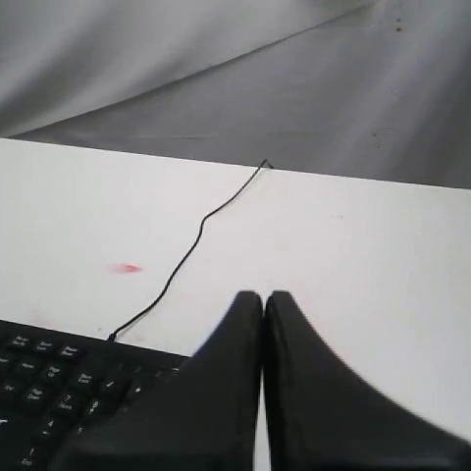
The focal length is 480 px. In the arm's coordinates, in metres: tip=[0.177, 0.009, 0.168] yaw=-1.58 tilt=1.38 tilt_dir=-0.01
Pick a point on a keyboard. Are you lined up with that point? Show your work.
Keyboard: pixel (32, 389)
Going straight down, the gripper lands: below the picture
Gap right in the picture ≈ -0.135 m
Gap up in the picture ≈ 0.120 m
Picture right, in the arm's axes = (cos(yaw), sin(yaw)) = (cos(-1.58), sin(-1.58)) = (-0.009, -1.000)
Picture up, in the arm's axes = (-sin(yaw), cos(yaw)) = (1.000, -0.009)
Move = gap right × picture right + gap up × picture up = -0.135 × (-0.009, -1.000) + 0.120 × (1.000, -0.009) = (0.121, 0.134) m
Goal = tip + move = (0.177, 0.009) + (0.121, 0.134) = (0.298, 0.143) m
Distance to move = √(0.121² + 0.134²) = 0.181 m
Lined up (within 0.02 m)? 0.181 ≥ 0.02, so no
